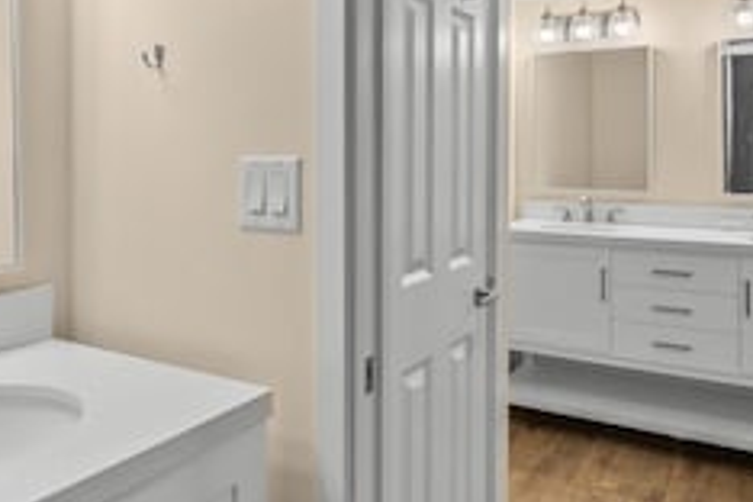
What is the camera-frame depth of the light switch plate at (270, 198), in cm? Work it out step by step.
Edge pixels: (270, 154), (270, 232)
Actual size across the line of sight ≈ 13.3 cm
Size in the image = 232 - 154 = 78 px
Focal length ≈ 770 px
Distance from the camera = focal length · actual size / size in the image = 770 · 13.3 / 78 = 131.3 cm
